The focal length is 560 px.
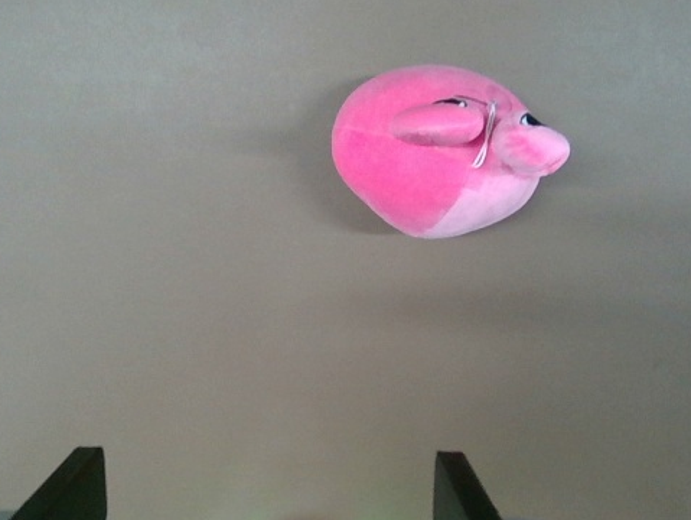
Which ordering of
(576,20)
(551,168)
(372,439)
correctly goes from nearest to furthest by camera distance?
(551,168) < (576,20) < (372,439)

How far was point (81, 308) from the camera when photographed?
624 mm

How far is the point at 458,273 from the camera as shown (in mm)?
605

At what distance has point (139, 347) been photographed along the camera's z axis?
63.3 cm

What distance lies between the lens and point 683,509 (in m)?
0.660

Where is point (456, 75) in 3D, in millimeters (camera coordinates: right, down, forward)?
(92, -153, 477)

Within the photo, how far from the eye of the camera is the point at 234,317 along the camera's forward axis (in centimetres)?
62.2

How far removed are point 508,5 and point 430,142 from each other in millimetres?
224

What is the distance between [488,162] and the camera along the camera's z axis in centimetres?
43.2

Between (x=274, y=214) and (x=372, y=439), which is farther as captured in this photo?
(x=372, y=439)

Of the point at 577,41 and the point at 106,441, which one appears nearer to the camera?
the point at 577,41

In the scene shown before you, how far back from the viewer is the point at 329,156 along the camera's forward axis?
1.901 feet

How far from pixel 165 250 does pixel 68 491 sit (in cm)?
50.6

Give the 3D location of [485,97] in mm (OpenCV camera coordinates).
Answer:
(110, -128, 453)

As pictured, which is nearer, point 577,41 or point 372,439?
point 577,41

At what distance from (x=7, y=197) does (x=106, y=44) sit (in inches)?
7.99

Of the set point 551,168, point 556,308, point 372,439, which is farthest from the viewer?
point 372,439

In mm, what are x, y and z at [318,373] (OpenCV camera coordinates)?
(-32, 129, 635)

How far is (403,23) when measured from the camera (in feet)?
1.802

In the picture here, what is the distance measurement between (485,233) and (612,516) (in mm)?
375

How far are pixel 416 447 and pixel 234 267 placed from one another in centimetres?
29.6

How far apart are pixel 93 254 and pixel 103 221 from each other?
41 millimetres

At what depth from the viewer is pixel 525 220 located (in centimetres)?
59.1
